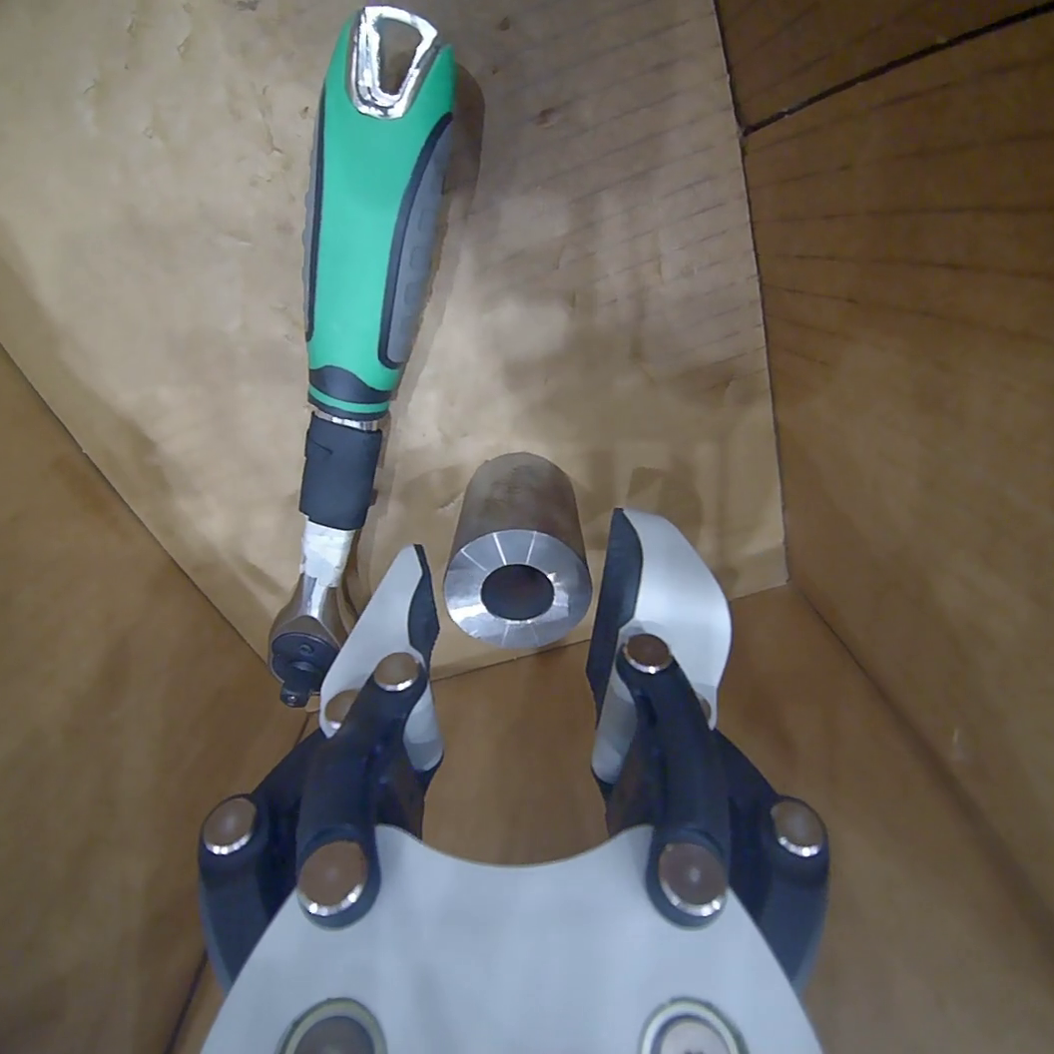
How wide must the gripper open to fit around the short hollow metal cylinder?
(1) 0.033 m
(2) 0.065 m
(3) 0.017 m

1

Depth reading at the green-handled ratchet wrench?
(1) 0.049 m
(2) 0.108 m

2

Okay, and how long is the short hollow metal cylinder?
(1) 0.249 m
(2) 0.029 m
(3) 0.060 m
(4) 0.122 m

3

